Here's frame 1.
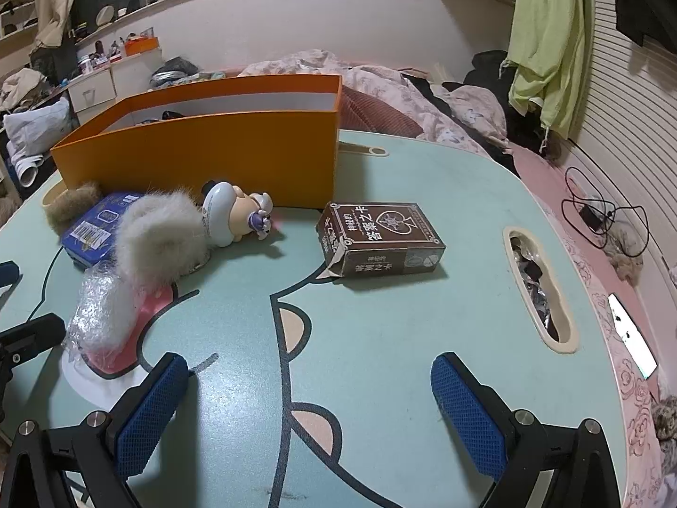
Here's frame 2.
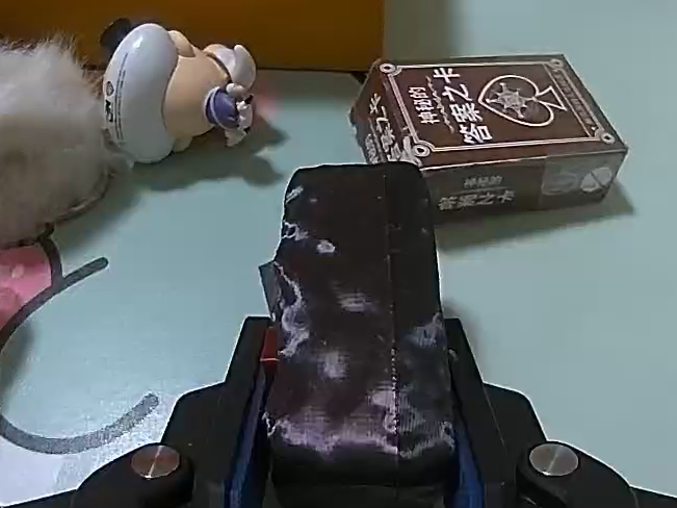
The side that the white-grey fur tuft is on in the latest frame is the left.
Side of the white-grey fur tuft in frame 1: left.
